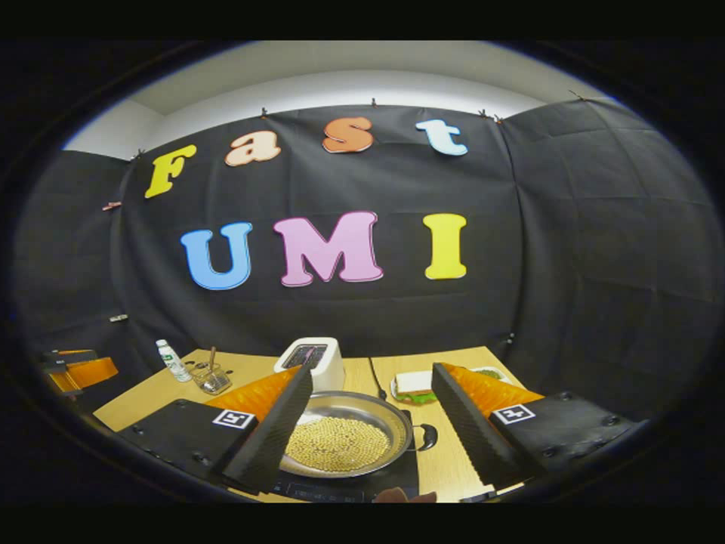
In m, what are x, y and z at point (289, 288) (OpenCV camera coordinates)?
(-0.262, 0.063, 0.794)

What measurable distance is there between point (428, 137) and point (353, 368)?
998mm

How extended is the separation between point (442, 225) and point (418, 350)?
538 mm

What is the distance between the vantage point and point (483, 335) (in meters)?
0.82

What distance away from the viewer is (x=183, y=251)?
28.54 inches

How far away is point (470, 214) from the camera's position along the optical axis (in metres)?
0.75

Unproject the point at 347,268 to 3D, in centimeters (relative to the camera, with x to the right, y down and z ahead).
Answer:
(-5.0, -1.3, 77.8)

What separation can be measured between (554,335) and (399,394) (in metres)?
0.71

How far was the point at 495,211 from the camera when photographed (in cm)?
74.3

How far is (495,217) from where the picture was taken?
74.7 centimetres

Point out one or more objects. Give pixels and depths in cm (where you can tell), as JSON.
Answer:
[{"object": "black side handle", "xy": [429, 436]}, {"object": "sandwich", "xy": [417, 387], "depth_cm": 45.5}, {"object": "steel pot", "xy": [344, 441], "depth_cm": 29.0}, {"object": "dark induction cooktop", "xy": [404, 477]}]

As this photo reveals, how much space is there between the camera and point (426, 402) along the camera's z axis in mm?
442

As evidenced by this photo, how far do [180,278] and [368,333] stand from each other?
85.3cm

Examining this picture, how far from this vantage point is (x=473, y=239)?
762 millimetres

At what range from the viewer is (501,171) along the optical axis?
2.333ft
